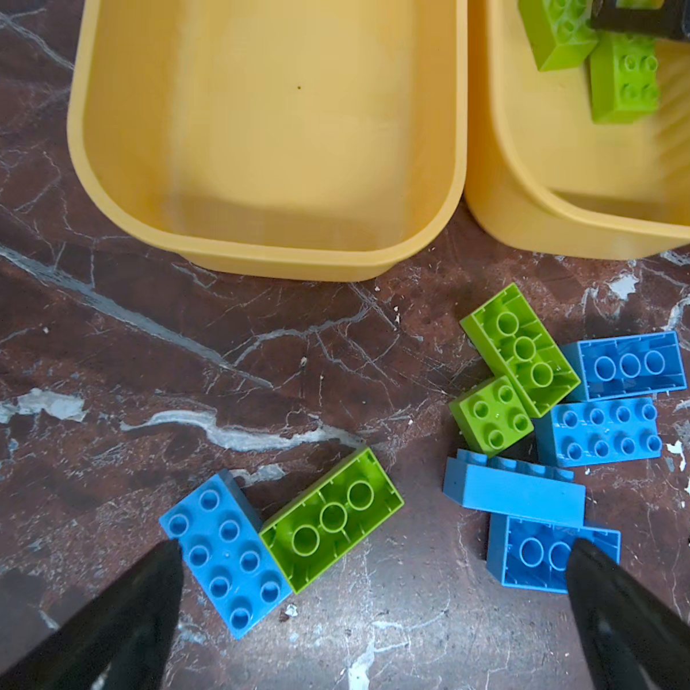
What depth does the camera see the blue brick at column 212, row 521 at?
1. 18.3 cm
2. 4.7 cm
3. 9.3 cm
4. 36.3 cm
1
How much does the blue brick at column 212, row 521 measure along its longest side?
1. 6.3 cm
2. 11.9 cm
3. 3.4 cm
1
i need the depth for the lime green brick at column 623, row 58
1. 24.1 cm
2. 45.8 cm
1
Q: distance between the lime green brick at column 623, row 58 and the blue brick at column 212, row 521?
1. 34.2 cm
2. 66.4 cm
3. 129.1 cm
1
